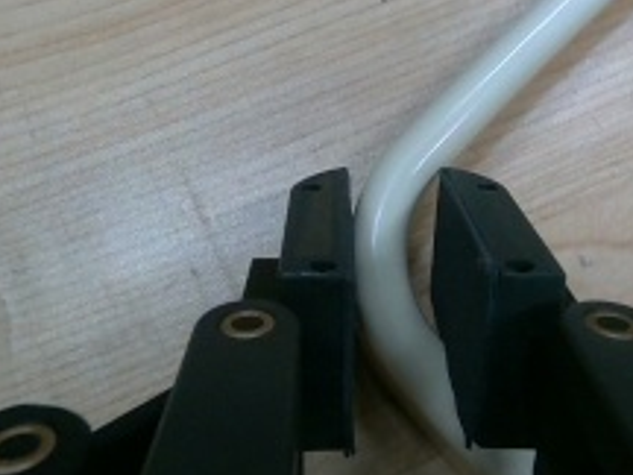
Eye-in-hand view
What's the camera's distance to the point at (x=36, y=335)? 0.114 m.
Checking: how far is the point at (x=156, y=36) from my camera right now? 0.129 m.
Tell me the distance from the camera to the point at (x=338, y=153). 0.119 m.
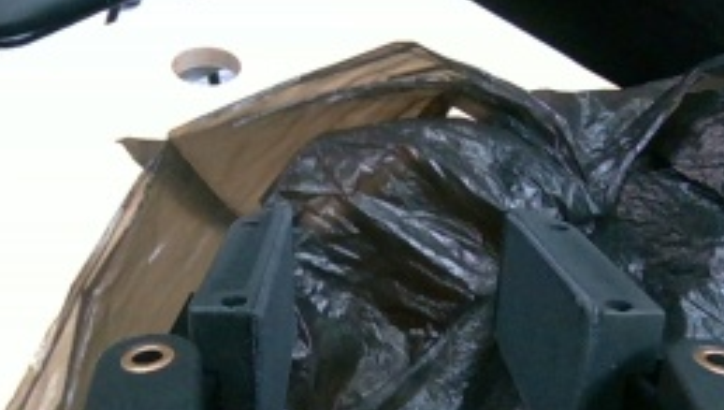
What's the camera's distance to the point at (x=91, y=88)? 0.407 m.
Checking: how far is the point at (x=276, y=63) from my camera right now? 0.458 m.
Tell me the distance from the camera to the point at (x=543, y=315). 0.088 m.
